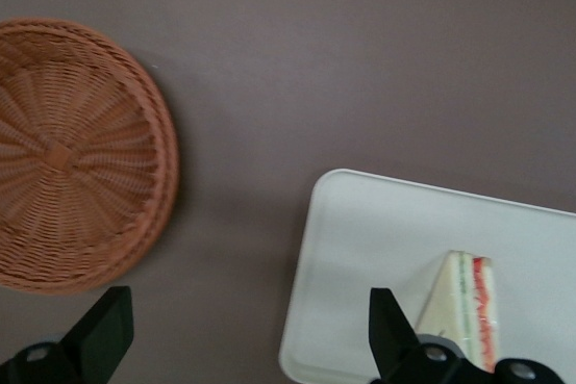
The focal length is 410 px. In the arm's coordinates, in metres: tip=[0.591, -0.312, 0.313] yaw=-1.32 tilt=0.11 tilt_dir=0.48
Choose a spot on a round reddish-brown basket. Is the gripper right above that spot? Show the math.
Round reddish-brown basket: pixel (65, 157)
Going straight down, the gripper lands at: (279, 192)
Error right in the image: about -0.245 m
Error up in the image: about 0.044 m
Image right, in the arm's axes = (cos(yaw), sin(yaw)) = (cos(-1.32), sin(-1.32)) = (0.248, -0.969)
Image up, in the arm's axes = (-sin(yaw), cos(yaw)) = (0.969, 0.248)
Move = error right * image right + error up * image up = -0.245 * (0.248, -0.969) + 0.044 * (0.969, 0.248) = (-0.018, 0.248) m
Target = tip + move = (0.591, -0.312) + (-0.018, 0.248) = (0.573, -0.064) m
Distance to move = sqrt((-0.018)^2 + 0.248^2) = 0.249 m
Lined up (within 0.02 m)? 0.249 >= 0.02, so no
